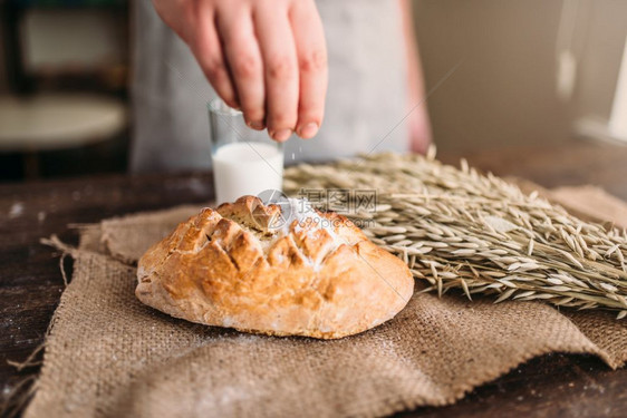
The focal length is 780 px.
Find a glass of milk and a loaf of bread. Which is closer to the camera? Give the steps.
Glass of milk: at (241, 155), depth ≈ 79.0 cm
Loaf of bread: at (273, 272), depth ≈ 61.1 cm
Compare the depths: 61.1 < 79.0
Answer: loaf of bread
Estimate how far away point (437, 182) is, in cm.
78.2
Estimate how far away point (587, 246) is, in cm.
66.5
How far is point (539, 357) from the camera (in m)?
0.608
